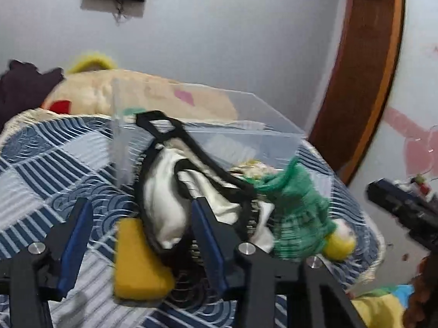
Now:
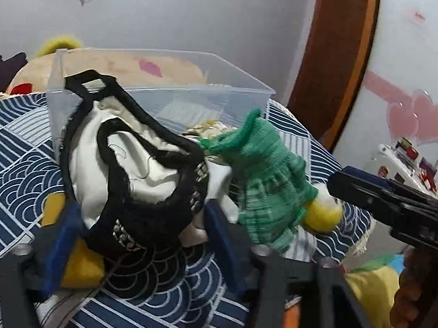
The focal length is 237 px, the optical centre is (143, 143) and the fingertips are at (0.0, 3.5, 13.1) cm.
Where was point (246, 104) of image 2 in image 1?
[280, 146]
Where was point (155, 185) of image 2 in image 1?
[220, 215]
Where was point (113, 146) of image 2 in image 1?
[187, 182]
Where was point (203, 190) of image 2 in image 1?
[255, 222]
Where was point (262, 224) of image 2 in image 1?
[293, 251]
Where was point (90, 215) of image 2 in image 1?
[167, 238]
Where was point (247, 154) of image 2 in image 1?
[287, 194]
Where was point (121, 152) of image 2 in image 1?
[195, 187]
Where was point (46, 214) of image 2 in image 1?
[119, 237]
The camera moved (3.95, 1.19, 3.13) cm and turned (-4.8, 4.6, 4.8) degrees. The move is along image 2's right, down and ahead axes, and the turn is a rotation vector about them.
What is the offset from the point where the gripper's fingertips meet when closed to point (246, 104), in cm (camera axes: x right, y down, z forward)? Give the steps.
Match in image 1: (280, 146)
Lens distortion: too large to triangulate
Depth ≈ 25.2 cm
Right of the camera ≈ 11.9 cm
Down from the camera ≈ -4.5 cm
From the fingertips = (right, down, depth) - fingertips = (11.9, -4.5, 25.2) - (0.0, 3.5, 13.1) = (11.9, -8.0, 12.1) cm
Is that point where the fingertips would close? no
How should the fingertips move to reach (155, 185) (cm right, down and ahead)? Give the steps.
Match in image 1: (220, 215)
Lens distortion: too large to triangulate
Depth ≈ 12.9 cm
Right of the camera = (x - centre x) * depth / focal length = (155 - 143) * 12.9 / 237 = 0.7 cm
Down from the camera = (y - centre y) * depth / focal length = (185 - 143) * 12.9 / 237 = 2.3 cm
From the fingertips = (right, down, depth) - fingertips = (0.7, 2.3, 12.9) - (0.0, 3.5, 13.1) = (0.7, -1.2, -0.2) cm
Is that point where the fingertips would close? maybe
